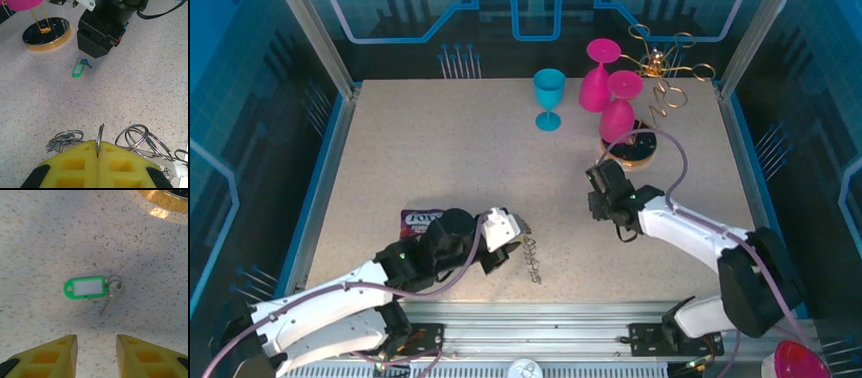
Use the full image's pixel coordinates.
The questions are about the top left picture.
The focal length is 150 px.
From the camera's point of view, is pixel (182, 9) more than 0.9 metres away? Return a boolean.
false
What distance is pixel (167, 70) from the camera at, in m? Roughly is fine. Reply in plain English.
Roughly 0.34 metres.
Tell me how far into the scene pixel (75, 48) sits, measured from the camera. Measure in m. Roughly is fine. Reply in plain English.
I'd say 0.44 metres.
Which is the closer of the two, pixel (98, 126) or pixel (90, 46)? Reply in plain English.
I'd say pixel (90, 46).
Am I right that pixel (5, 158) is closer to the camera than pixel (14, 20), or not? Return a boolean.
true
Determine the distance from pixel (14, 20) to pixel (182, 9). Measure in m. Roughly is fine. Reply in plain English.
The distance is about 0.61 metres.
